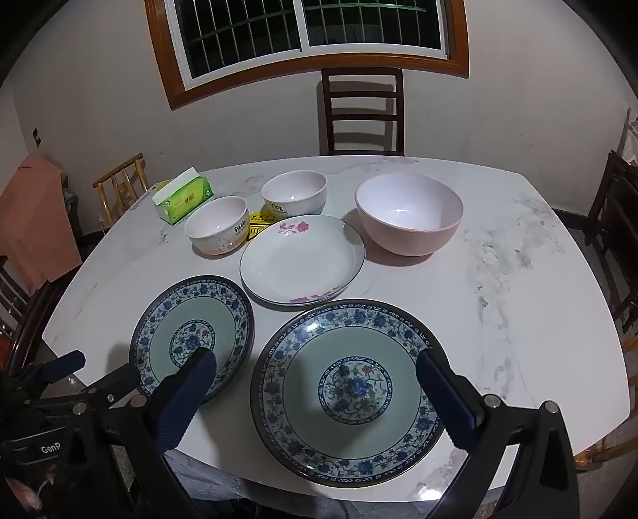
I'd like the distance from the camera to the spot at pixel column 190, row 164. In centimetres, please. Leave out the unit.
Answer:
121.8
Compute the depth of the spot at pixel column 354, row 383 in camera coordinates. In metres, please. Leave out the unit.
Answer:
0.225
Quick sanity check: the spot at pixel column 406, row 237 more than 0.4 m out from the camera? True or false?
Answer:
false
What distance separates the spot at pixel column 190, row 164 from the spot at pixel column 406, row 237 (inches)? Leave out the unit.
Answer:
56.0
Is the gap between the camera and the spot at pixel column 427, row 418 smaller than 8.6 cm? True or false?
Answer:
false
